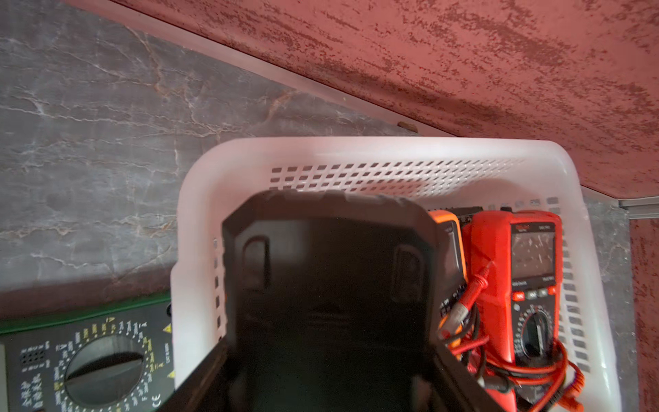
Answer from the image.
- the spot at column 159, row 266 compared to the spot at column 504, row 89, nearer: The spot at column 159, row 266.
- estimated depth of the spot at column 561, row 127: 302 mm.
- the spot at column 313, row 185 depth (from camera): 188 mm.
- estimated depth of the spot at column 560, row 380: 193 mm.
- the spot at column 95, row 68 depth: 203 mm.
